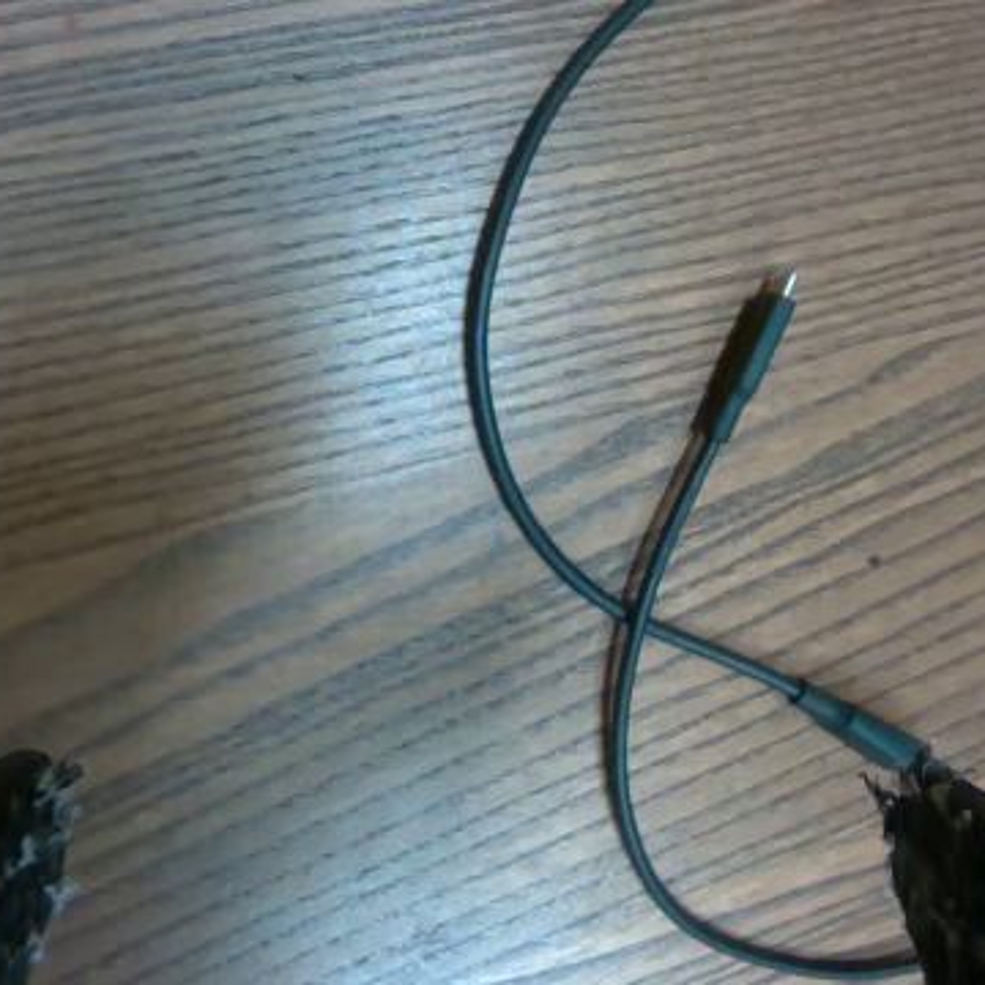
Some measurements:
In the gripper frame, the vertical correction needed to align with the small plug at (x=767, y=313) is 2 centimetres up.
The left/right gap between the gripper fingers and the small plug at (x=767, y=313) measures 6 centimetres right.
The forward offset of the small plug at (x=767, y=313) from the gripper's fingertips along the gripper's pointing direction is 13 centimetres.
